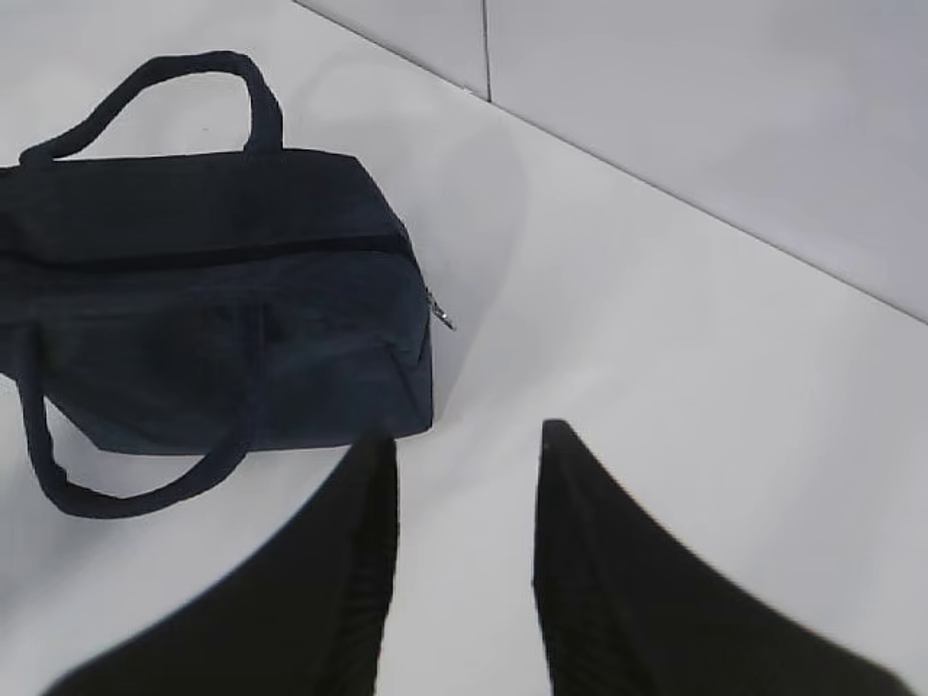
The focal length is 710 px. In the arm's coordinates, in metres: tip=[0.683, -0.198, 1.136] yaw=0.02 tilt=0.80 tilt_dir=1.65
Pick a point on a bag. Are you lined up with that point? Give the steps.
Bag: pixel (224, 305)
Going straight down, the gripper lands at: (485, 567)
Offset right in the image ≈ -0.121 m
Offset up in the image ≈ 0.113 m
Image right, in the arm's axes = (cos(yaw), sin(yaw)) = (cos(0.02), sin(0.02)) = (1.000, 0.020)
Image up, in the arm's axes = (-sin(yaw), cos(yaw)) = (-0.020, 1.000)
Move = offset right · image right + offset up · image up = -0.121 · (1.000, 0.020) + 0.113 · (-0.020, 1.000) = (-0.123, 0.111) m
Goal = tip + move = (0.683, -0.198) + (-0.123, 0.111) = (0.560, -0.087) m
Length of the move = √((-0.123)² + 0.111²) = 0.166 m
Lined up (within 0.02 m)? 0.166 ≥ 0.02, so no
